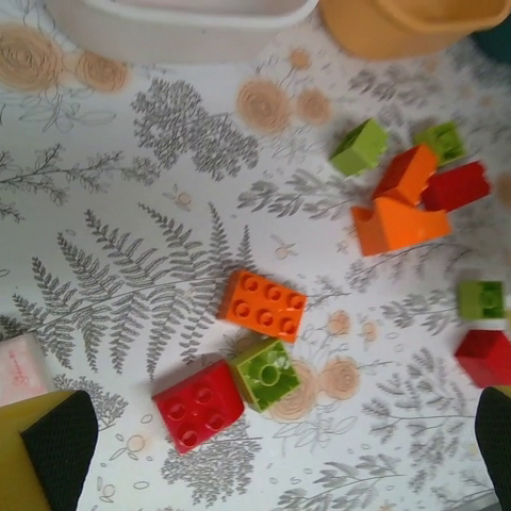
How far are the tips of the gripper jaws from the green brick at 265,373? Tell me briefly. -> Close to 16.2 cm.
Before grasping the red brick at 197,405, should you move the gripper right? -> No.
How far sideways must you move the gripper to be aligned with the orange brick at 264,305? Tell me briefly. -> Estimate: 1.0 cm to the left.
How deep is the orange brick at 264,305 relative to the fingertips, in the gripper's pointing direction? Tell me briefly. -> 14.3 cm or so.
Still short of the red brick at 197,405 after the jaws advance 7 cm straight ahead? -> Yes.
